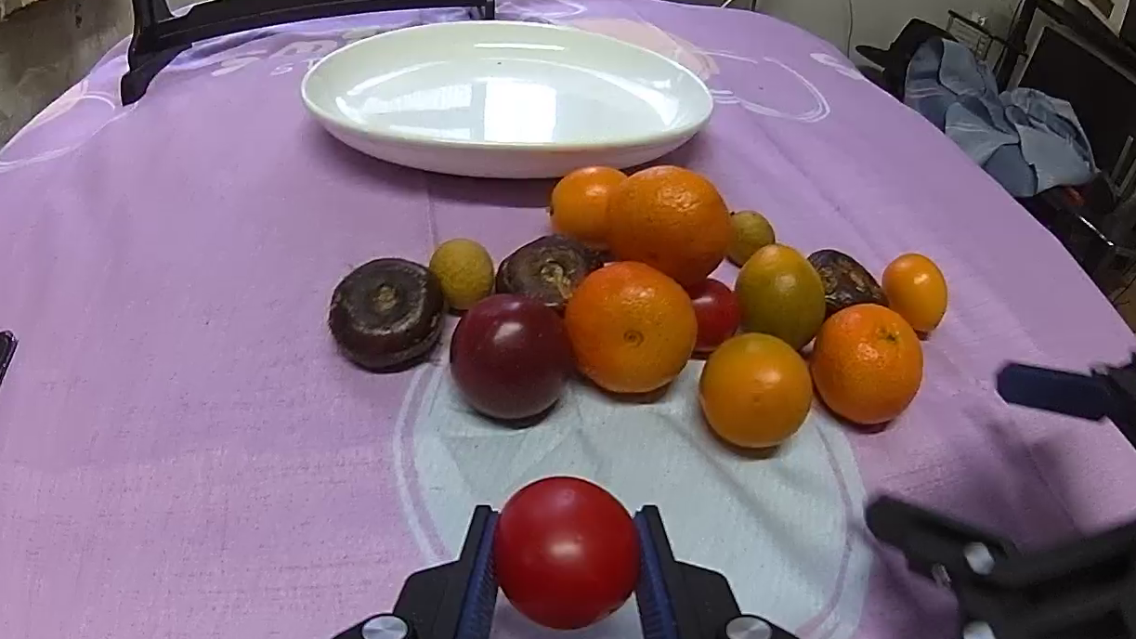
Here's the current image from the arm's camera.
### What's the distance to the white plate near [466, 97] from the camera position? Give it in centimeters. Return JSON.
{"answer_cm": 34.4}

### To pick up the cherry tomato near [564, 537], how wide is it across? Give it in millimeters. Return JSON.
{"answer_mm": 28}

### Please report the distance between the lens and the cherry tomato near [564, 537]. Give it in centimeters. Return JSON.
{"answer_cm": 10.2}

